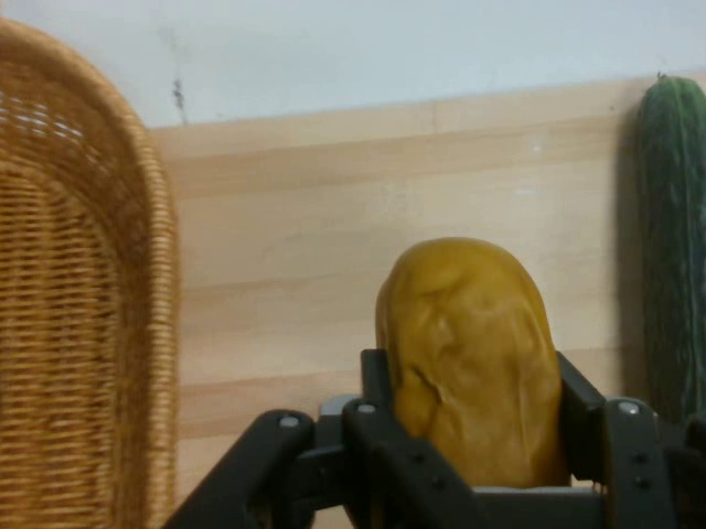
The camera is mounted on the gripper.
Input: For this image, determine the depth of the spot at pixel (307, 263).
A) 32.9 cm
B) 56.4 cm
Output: A)
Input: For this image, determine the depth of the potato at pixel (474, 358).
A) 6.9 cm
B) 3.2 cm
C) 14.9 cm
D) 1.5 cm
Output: C)
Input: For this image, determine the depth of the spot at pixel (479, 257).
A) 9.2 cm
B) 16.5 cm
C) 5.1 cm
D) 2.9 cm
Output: B)
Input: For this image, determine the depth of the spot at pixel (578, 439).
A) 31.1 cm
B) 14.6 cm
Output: B)
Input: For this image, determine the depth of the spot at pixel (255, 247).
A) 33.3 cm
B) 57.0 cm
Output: A)
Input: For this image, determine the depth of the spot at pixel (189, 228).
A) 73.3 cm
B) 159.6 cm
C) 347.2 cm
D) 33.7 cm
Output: D)
